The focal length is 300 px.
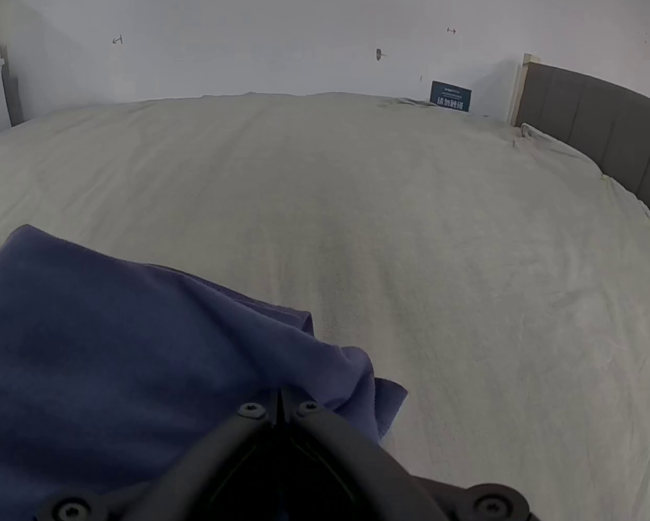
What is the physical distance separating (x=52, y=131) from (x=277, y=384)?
83.9 centimetres

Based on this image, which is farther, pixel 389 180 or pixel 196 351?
pixel 389 180

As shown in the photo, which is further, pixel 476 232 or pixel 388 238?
pixel 476 232

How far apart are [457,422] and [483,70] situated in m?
1.285

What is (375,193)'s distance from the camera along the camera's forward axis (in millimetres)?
299

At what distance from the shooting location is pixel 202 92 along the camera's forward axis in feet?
2.998

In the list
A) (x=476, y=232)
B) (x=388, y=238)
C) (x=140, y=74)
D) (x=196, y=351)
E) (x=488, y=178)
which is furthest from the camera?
(x=140, y=74)

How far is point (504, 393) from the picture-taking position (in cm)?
14.2

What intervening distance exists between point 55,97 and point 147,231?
1.355 meters

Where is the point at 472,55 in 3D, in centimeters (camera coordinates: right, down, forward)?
(60.2, -78.3, 88.9)

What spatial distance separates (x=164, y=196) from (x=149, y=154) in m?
0.141

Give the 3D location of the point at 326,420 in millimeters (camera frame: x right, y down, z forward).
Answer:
(2, 47, 80)

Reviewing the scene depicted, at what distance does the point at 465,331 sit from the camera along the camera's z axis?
175 millimetres

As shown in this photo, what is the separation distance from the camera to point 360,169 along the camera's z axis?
0.344m

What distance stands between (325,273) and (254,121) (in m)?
0.410

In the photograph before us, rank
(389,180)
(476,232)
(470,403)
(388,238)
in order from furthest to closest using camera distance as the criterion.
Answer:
(389,180)
(476,232)
(388,238)
(470,403)

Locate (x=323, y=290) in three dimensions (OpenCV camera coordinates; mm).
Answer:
(-1, 19, 187)

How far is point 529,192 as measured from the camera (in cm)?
38.0

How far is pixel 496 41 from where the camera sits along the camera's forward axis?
844 millimetres

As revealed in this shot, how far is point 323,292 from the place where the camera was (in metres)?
0.185

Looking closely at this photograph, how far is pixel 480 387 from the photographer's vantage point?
0.475 feet

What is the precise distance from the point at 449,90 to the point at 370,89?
32.6cm

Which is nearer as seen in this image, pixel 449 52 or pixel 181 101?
pixel 181 101
